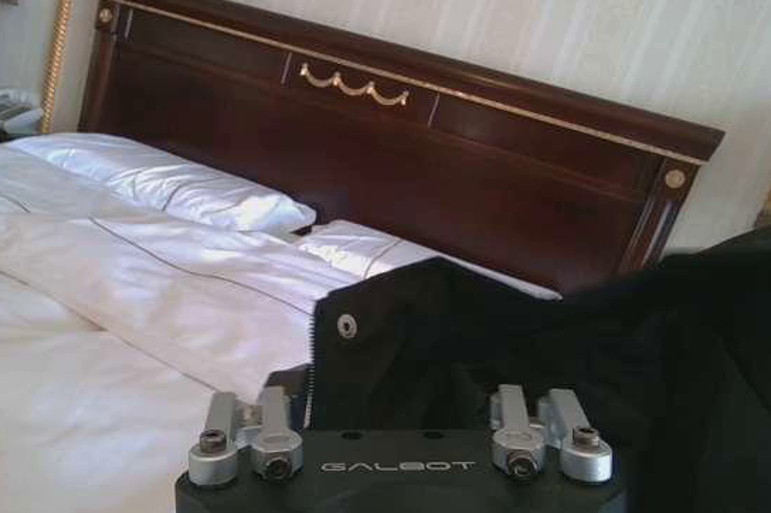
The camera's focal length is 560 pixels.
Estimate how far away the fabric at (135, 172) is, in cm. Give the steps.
Physical span ≈ 81.0 cm
Opposite edges: (31, 136), (299, 228)
Span in pixels = sqrt((299 - 31)^2 + (228 - 136)^2) = 283 px
Depth = focal length * physical span / span in pixels = 560 * 81.0 / 283 = 160.3 cm
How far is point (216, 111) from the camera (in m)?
1.837
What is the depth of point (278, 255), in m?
1.056
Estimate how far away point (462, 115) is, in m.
1.585
